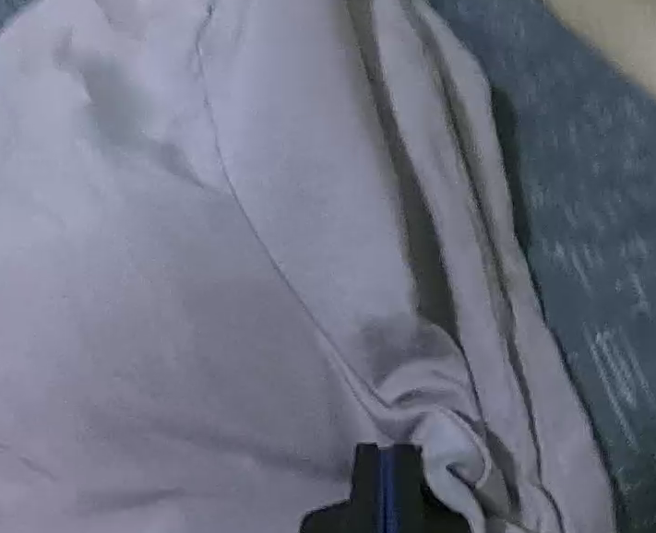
measured depth of the spot at (494, 375): 12 centimetres
measured depth of the spot at (320, 262): 14 centimetres
measured depth of the spot at (505, 32): 21 centimetres
measured depth of the spot at (90, 217): 15 centimetres
measured depth of the spot at (292, 115): 15 centimetres
measured depth of the spot at (235, 476): 12 centimetres
the spot at (494, 29) z-depth: 21 centimetres
